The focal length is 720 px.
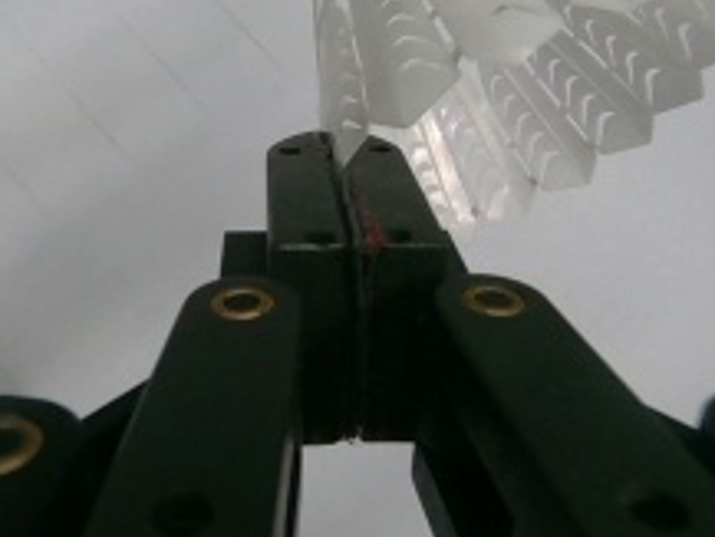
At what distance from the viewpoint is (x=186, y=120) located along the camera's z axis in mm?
226

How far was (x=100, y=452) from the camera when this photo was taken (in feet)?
0.218

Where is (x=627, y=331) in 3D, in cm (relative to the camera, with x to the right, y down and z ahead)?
(9.0, 2.1, 25.0)

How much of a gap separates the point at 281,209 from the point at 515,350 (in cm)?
3.8

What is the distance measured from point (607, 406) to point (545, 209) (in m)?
0.194

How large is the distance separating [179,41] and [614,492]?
213 millimetres

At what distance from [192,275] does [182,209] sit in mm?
21

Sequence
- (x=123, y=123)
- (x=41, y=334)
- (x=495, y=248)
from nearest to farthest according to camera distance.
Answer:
(x=41, y=334)
(x=123, y=123)
(x=495, y=248)

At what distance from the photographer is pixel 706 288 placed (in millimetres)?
263

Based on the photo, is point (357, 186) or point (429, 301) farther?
point (357, 186)

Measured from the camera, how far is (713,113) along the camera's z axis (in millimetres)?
286

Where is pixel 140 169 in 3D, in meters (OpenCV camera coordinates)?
(-0.068, -0.031, 0.217)

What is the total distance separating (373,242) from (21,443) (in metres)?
0.046

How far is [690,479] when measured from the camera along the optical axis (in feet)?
0.196

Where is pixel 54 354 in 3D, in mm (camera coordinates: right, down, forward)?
(-86, 24, 196)

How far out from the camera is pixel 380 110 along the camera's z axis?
0.350 feet

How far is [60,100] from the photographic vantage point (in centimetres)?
21.6

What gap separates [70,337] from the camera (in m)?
0.199

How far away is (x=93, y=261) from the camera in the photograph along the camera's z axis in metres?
0.206

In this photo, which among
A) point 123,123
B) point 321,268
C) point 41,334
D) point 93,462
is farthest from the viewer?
point 123,123

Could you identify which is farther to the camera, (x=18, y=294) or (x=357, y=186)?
(x=18, y=294)

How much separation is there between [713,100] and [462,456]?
25.7 cm

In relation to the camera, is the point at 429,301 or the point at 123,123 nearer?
the point at 429,301
